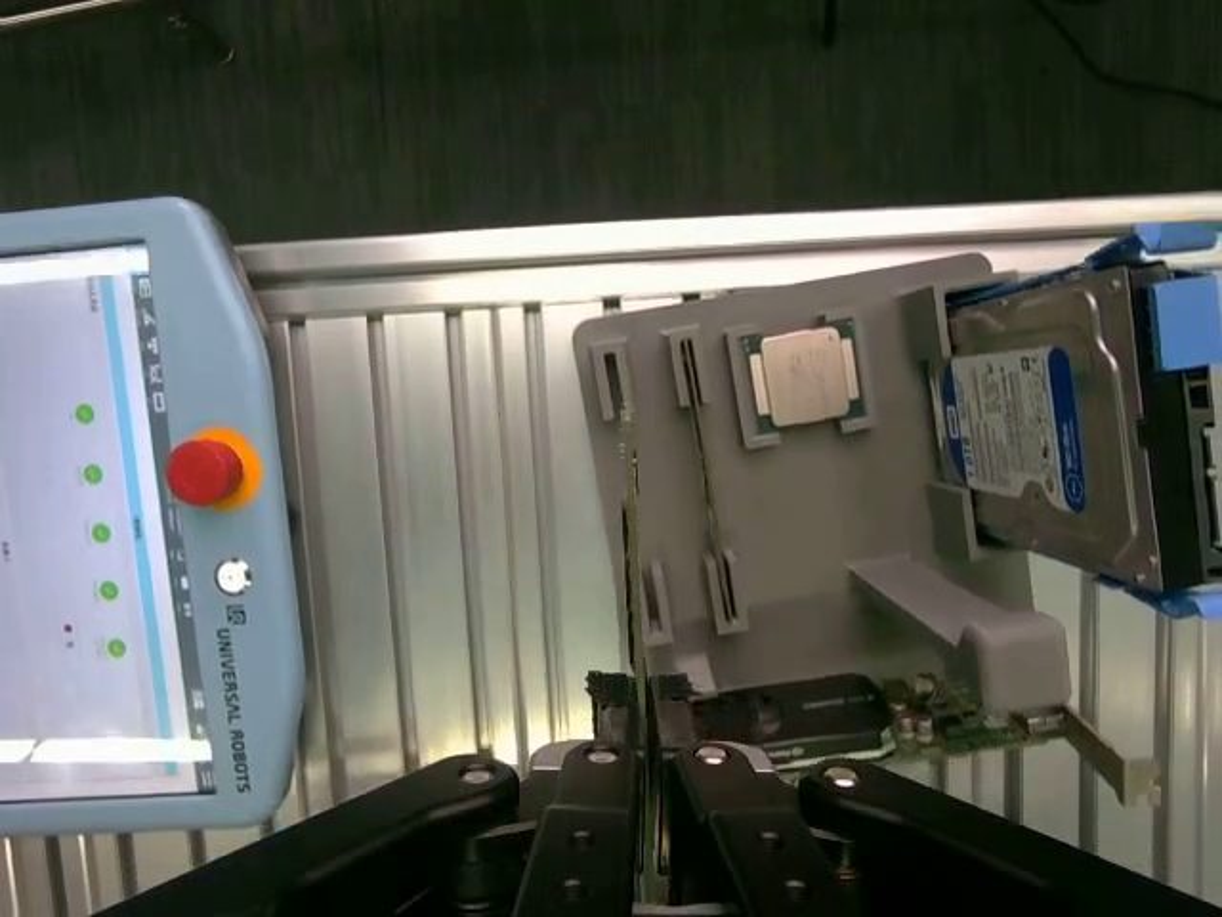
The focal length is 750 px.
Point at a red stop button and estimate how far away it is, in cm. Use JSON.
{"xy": [205, 467], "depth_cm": 32.0}
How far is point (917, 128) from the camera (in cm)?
118.5
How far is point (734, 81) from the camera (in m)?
1.182
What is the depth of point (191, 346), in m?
0.338
